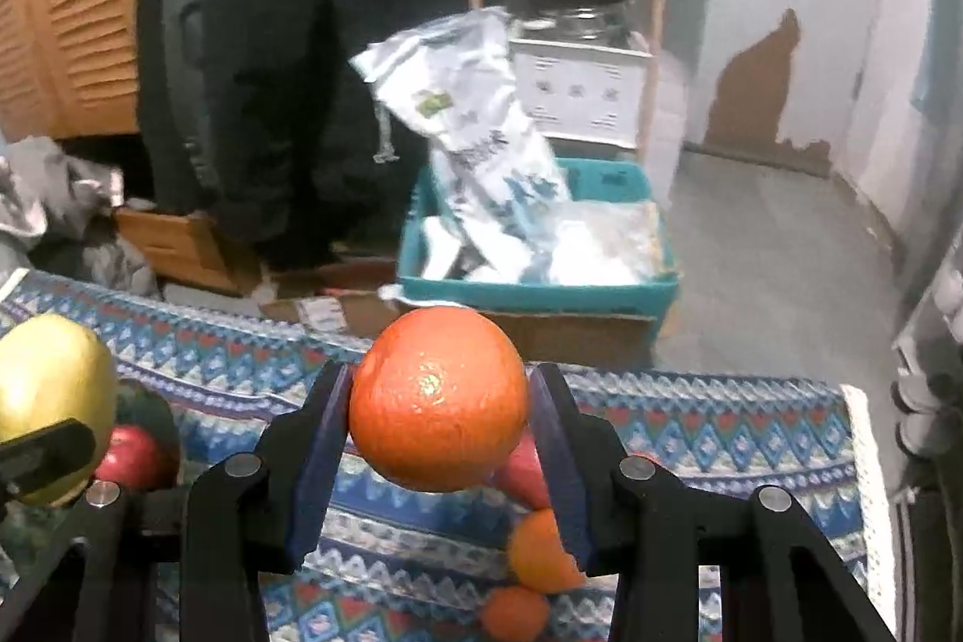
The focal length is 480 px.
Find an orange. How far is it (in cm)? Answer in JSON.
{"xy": [440, 390], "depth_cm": 10.1}
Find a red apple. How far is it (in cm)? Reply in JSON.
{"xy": [136, 460], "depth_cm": 32.4}
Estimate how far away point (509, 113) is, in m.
0.658
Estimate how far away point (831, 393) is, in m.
0.348
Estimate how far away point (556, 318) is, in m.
0.577
